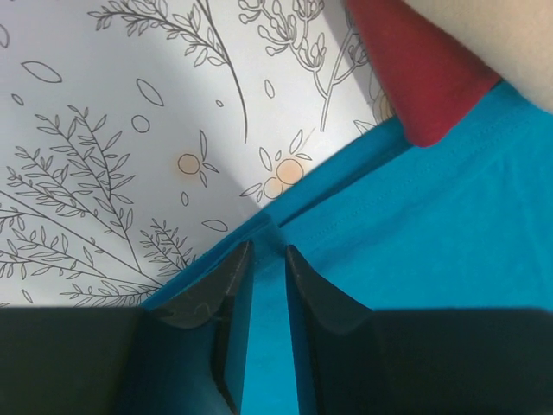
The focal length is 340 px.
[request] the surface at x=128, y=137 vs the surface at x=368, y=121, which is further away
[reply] The surface at x=368, y=121.
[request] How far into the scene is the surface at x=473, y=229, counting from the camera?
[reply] 7.7 inches.
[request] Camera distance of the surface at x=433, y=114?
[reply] 4.8 inches.
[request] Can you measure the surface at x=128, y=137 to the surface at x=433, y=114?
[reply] 4.4 inches.
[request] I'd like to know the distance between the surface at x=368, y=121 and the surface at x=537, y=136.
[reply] 4.1 inches.
